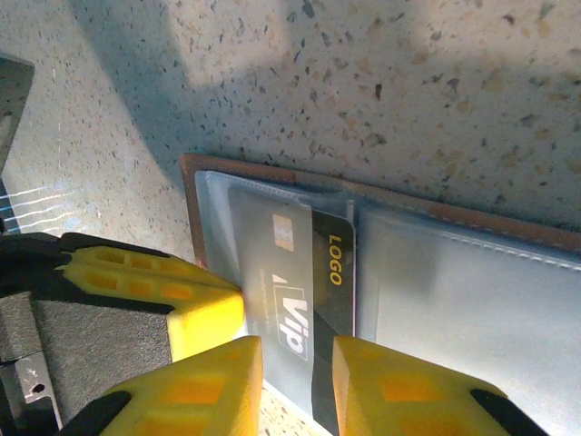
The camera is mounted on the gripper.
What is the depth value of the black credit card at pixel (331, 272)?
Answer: 107 mm, roughly.
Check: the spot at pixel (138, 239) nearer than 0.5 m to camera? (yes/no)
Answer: Yes.
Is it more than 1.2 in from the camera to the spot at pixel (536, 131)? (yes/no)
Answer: Yes.
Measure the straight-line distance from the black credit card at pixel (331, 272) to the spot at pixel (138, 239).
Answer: Looks like 156 mm.
